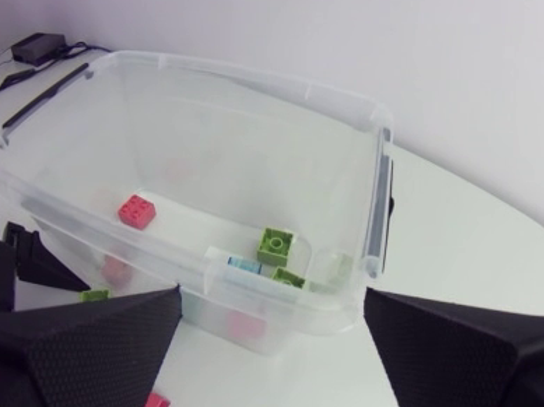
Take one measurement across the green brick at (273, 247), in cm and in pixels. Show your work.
Actual span: about 4.0 cm
Opposite edges: (270, 265), (277, 229)
Apparent span = sqrt((277 - 270)^2 + (265 - 229)^2) = 37 px
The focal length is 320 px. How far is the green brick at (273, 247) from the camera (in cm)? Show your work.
Distance from the camera = focal length * actual span / apparent span = 320 * 4.0 / 37 = 34.6 cm
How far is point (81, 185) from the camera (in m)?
0.282
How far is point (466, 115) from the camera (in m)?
0.413
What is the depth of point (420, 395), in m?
0.068
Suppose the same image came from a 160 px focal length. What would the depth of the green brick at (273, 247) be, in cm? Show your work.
Distance from the camera = focal length * actual span / apparent span = 160 * 4.0 / 37 = 17.3 cm
